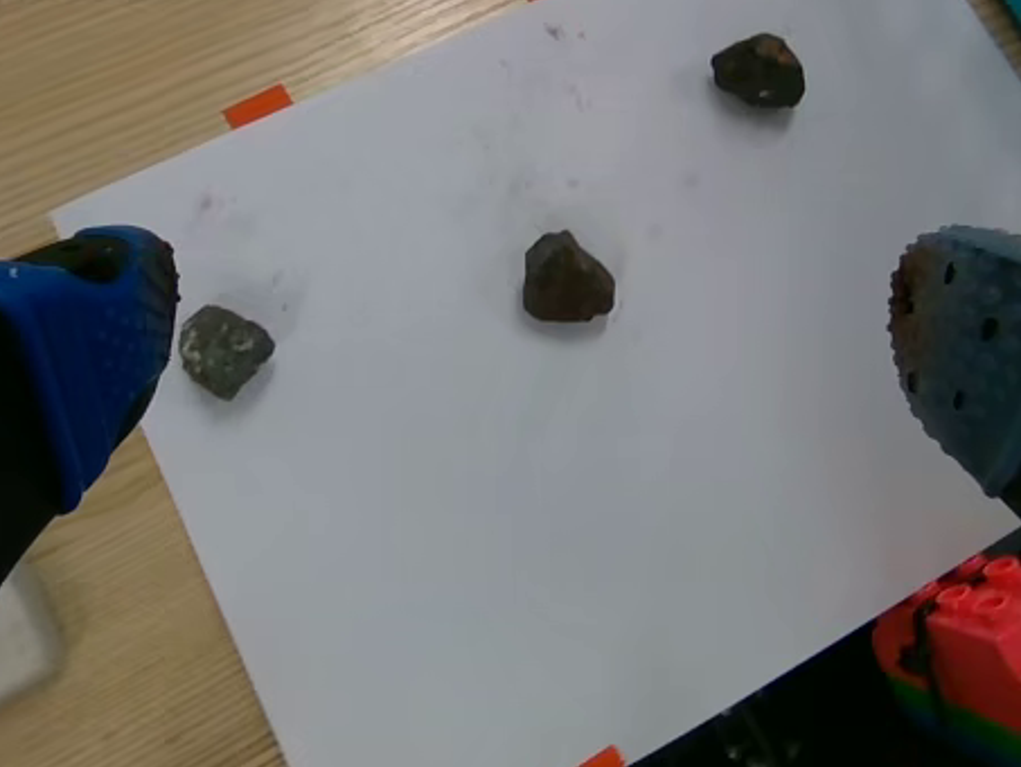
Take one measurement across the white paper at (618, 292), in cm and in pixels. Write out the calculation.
Actual size ≈ 20.7 cm
Edges: (500, 19), (782, 671)
Size in the image = √((782 - 500)² + (671 - 19)²) = 710 px
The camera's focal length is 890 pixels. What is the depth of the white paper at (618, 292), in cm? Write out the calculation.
Depth = focal length · actual size / size in the image = 890 · 20.7 / 710 = 25.9 cm
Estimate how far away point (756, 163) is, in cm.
27.5
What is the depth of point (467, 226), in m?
0.263
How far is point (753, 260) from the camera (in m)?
0.268
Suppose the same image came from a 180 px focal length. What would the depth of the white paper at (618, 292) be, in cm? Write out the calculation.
Depth = focal length · actual size / size in the image = 180 · 20.7 / 710 = 5.2 cm
